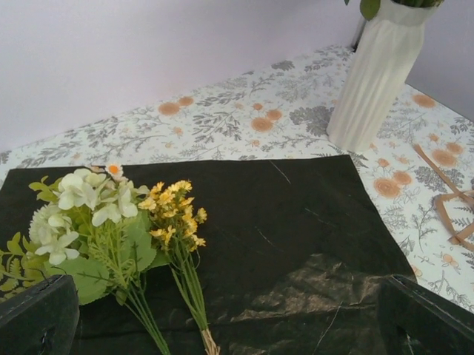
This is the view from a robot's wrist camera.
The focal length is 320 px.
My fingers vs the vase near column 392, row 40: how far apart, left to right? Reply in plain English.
The left/right gap between the gripper fingers and the vase near column 392, row 40 measures 218 millimeters right.
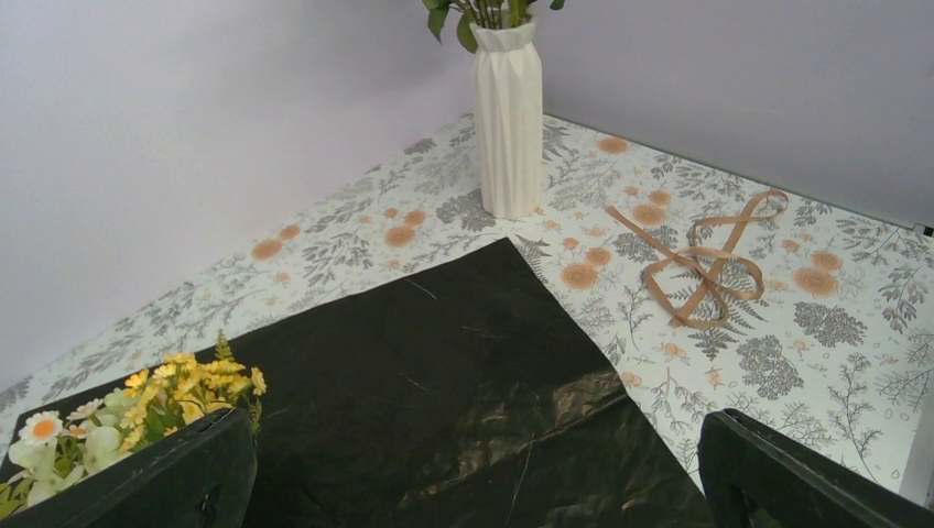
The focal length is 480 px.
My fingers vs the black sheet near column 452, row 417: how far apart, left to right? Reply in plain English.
The left/right gap between the gripper fingers and the black sheet near column 452, row 417 measures 21 millimeters left.
